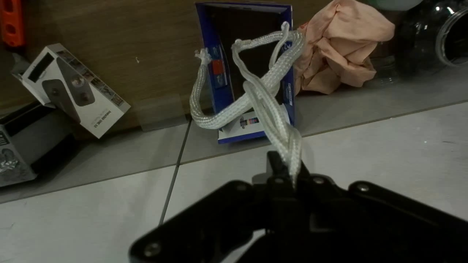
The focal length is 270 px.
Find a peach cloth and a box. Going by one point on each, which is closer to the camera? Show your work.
Peach cloth: at (345, 29), depth: about 60.4 cm
Box: at (64, 85), depth: about 67.2 cm
Comparison: 60.4 < 67.2
Answer: peach cloth
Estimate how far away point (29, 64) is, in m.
0.70
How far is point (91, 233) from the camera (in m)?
0.43
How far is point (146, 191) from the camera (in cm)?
50.7
